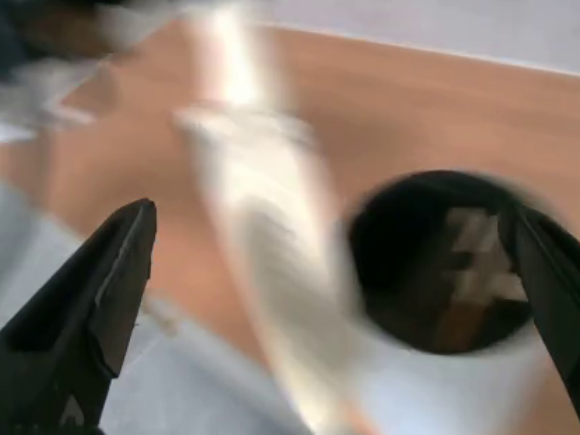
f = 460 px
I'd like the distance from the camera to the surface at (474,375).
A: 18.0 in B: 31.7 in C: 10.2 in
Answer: C
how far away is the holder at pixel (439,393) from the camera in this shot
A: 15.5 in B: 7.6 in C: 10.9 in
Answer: C
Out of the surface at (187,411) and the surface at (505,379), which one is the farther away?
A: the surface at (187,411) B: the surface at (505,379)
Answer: A
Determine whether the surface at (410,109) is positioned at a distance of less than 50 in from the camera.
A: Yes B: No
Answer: A
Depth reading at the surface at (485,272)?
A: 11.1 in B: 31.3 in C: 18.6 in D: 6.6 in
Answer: A
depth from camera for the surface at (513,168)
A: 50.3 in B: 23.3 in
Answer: B
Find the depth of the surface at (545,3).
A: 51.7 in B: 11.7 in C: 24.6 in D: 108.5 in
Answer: C
